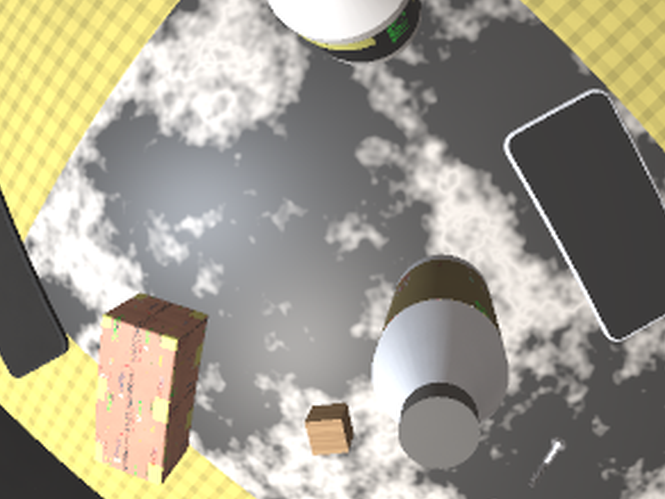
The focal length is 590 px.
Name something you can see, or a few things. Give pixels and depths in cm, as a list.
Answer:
- bottle (440, 361): 22.4 cm
- cube (329, 429): 37.5 cm
- bolt (547, 459): 36.9 cm
- box (146, 386): 36.2 cm
- phone (604, 213): 33.3 cm

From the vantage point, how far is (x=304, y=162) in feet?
1.217

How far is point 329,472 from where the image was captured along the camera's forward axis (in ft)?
1.347

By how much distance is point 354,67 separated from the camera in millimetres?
354

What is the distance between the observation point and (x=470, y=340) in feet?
0.769

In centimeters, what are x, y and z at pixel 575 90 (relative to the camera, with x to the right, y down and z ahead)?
(14.3, -10.2, 33.1)

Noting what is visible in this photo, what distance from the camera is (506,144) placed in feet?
1.109

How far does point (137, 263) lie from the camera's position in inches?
15.98

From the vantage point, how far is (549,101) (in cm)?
33.5

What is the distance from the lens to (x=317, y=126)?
0.365 meters
